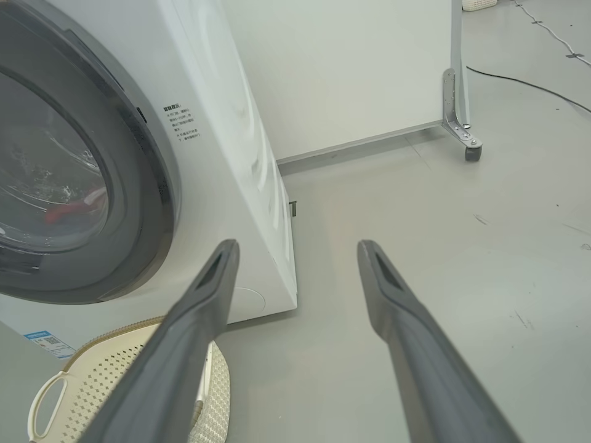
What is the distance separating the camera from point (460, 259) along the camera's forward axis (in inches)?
24.93

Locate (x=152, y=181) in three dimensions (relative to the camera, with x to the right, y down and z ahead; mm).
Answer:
(-167, -48, 350)

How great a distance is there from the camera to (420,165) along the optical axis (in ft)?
3.004

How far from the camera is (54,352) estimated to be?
63.2 centimetres

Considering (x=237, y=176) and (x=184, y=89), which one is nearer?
(x=184, y=89)

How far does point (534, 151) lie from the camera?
834 mm

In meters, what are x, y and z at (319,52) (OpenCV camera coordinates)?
(0.064, -0.456, 0.811)

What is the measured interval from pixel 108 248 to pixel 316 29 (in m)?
0.718

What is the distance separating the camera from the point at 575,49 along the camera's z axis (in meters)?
1.276

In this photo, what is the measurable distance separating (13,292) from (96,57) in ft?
1.331

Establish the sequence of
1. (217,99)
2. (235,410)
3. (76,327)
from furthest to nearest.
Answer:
1. (76,327)
2. (235,410)
3. (217,99)

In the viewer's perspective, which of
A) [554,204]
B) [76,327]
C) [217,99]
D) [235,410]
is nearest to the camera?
[217,99]

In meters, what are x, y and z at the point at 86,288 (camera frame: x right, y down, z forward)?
(-0.323, 0.103, 0.455)

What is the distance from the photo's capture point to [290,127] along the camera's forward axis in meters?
0.946

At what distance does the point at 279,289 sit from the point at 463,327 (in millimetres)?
321

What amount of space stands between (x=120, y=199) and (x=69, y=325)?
14.73 inches

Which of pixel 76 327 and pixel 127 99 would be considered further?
pixel 76 327

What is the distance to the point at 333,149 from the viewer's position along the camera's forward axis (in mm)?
1006

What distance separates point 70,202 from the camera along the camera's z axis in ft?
1.547

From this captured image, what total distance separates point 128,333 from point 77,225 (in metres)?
0.207

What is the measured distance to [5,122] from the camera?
1.217ft

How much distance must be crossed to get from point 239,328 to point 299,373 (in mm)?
164

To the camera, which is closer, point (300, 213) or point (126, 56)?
point (126, 56)
